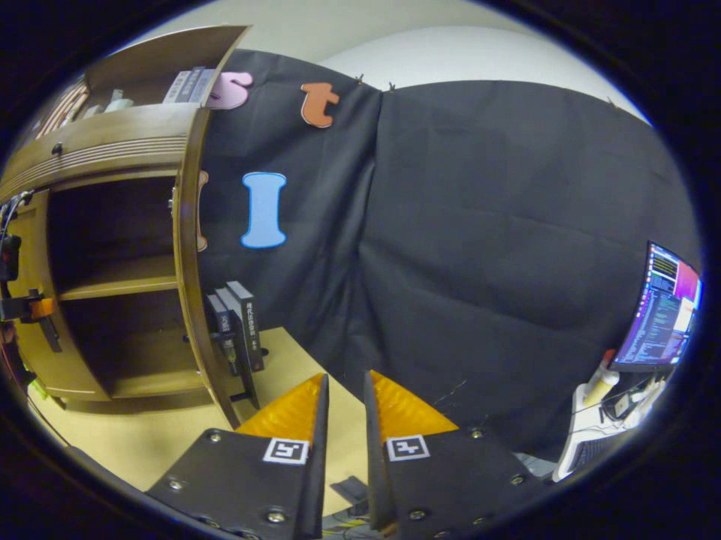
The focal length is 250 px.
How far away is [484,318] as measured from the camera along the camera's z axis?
2.152 feet

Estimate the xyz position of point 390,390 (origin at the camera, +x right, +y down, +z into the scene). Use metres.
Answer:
(0.018, 0.075, 0.116)

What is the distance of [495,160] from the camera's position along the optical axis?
55.6 cm

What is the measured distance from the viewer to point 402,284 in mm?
908

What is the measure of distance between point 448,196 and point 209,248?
79.9cm

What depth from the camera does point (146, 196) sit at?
42.0cm

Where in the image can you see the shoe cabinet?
[109,142]

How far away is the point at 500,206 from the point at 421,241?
0.315 meters

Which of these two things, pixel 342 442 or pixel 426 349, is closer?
pixel 342 442

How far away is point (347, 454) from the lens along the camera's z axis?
0.364 m

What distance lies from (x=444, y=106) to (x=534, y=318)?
83.1 centimetres

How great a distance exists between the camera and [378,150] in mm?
917

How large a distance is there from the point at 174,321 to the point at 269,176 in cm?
63.9

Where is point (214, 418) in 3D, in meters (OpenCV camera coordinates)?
(-0.342, 0.406, 0.390)

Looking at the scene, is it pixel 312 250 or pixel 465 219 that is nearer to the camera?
pixel 465 219

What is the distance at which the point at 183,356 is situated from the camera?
1.523ft

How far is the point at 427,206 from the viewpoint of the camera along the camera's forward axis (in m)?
0.780

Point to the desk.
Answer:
[161, 442]

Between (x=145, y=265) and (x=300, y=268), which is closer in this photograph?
(x=145, y=265)
